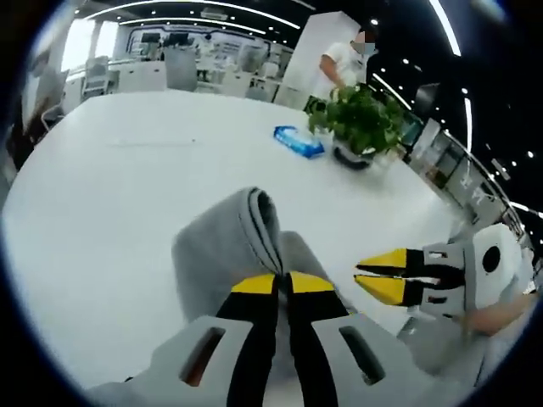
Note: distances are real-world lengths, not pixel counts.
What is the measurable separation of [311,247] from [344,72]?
1451 mm

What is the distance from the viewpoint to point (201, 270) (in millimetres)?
134

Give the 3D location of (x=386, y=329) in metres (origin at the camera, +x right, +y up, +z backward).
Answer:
(0.190, -0.232, -0.209)

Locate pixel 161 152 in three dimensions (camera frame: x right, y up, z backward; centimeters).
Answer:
(-28.3, 10.9, -36.1)

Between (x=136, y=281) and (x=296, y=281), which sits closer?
(x=296, y=281)

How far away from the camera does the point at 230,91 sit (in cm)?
229.4

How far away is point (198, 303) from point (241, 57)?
12.590 feet

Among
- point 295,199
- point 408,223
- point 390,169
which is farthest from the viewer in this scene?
point 390,169

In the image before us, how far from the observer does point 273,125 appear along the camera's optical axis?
72.7 centimetres

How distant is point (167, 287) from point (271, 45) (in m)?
5.71

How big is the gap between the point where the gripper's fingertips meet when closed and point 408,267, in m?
0.12

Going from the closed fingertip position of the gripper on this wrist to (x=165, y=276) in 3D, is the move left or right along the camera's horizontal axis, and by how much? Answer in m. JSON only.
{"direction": "left", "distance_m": 0.142}

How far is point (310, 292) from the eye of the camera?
0.276 feet

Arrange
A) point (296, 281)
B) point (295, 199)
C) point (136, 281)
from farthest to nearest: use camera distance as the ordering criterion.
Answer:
1. point (295, 199)
2. point (136, 281)
3. point (296, 281)

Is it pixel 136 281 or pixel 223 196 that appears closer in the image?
pixel 136 281

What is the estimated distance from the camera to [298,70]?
2.87m

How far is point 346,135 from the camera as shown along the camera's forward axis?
552 mm

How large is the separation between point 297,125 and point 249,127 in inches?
12.15

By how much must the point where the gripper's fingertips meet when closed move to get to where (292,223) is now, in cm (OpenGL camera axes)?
(2.9, 0.1, -21.4)

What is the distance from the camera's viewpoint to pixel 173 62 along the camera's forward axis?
38.94 inches

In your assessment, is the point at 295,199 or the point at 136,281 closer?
the point at 136,281

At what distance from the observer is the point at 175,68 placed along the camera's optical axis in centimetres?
104.0

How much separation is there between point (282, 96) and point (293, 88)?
58.2cm

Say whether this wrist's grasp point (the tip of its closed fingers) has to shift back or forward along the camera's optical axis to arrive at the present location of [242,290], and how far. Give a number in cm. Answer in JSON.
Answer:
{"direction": "back", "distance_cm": 3.7}

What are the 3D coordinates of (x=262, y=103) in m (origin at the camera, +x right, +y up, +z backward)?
(-0.096, 0.567, -0.990)

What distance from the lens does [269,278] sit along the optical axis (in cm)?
10.2

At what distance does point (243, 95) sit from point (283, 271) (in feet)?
9.32
